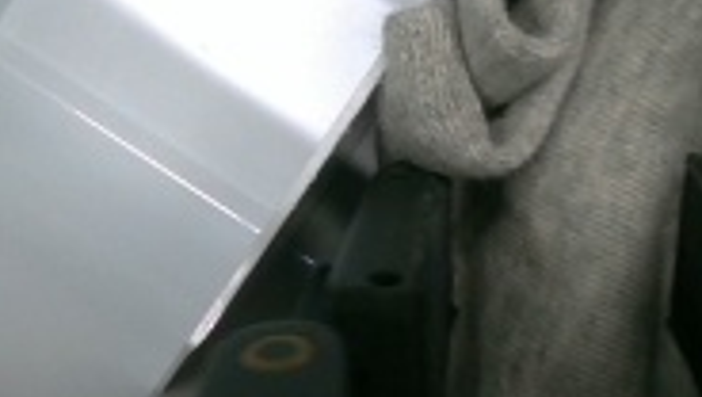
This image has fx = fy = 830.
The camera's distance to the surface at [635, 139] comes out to 8.3 cm.
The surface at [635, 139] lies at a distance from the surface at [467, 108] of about 1.8 cm.
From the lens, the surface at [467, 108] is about 8.7 cm away.
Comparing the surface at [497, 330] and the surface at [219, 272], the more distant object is the surface at [219, 272].
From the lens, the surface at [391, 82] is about 9.0 cm away.
